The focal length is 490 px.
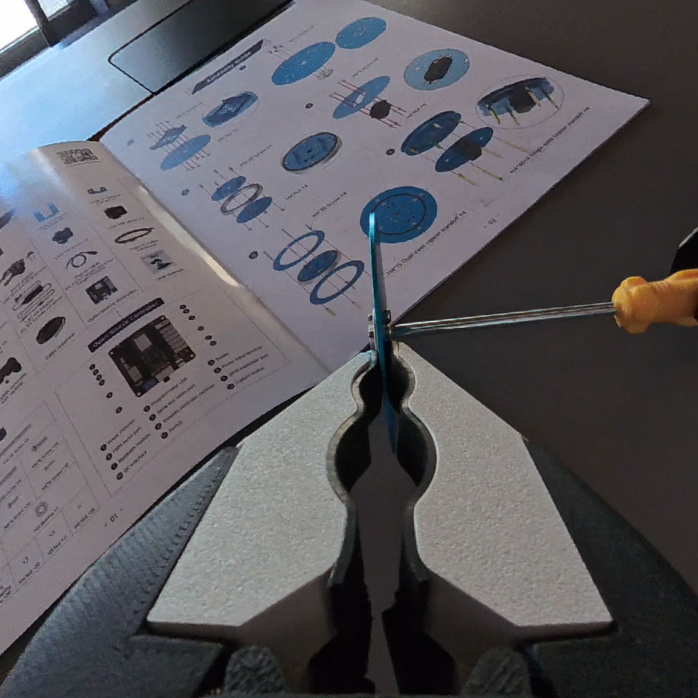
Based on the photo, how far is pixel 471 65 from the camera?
0.306 meters

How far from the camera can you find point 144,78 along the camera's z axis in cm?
41.5

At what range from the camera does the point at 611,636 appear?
0.057 m

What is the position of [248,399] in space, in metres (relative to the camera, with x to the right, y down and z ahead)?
(-0.040, 0.022, 0.205)

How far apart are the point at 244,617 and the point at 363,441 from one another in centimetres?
4.8

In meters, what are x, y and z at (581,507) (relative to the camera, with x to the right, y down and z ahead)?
(0.039, 0.027, 0.076)

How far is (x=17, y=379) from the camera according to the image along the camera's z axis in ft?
0.822

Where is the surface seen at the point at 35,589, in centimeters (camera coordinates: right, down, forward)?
(-12.1, 9.5, 19.2)

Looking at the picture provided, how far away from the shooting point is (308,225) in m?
0.268

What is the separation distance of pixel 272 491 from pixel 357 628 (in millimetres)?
100

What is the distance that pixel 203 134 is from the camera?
345 mm

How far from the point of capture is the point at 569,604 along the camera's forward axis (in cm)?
6.1

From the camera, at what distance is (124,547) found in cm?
7.6

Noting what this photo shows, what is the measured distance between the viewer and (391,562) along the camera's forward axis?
0.537 feet
